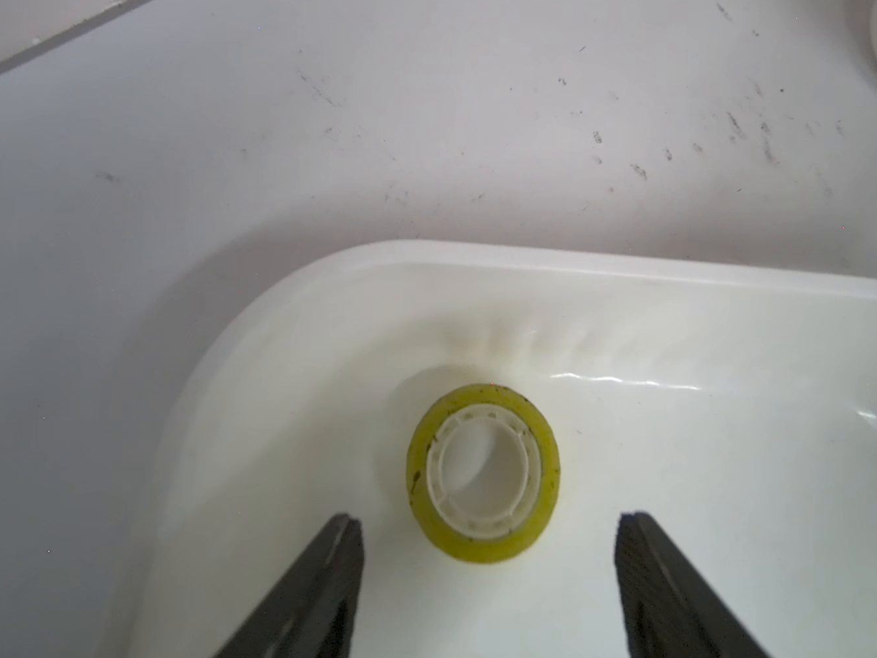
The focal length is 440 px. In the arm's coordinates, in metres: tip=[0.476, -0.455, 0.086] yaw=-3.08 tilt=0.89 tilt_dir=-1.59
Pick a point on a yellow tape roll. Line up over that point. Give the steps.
Yellow tape roll: pixel (483, 522)
Where the gripper would land: (479, 519)
Error right in the picture: about 0.002 m
Error up in the picture: about -0.001 m
Picture right, in the arm's axes = (cos(yaw), sin(yaw)) = (cos(-3.08), sin(-3.08)) = (-0.998, -0.062)
Picture up, in the arm's axes = (-sin(yaw), cos(yaw)) = (0.062, -0.998)
Move = error right * picture right + error up * picture up = 0.002 * (-0.998, -0.062) + (-0.001) * (0.062, -0.998) = (-0.002, 0.001) m
Goal = tip + move = (0.476, -0.455) + (-0.002, 0.001) = (0.474, -0.454) m
Length of the move = sqrt((-0.002)^2 + 0.001^2) = 0.002 m
Lined up before moving (within 0.02 m)? 0.002 < 0.02, so yes
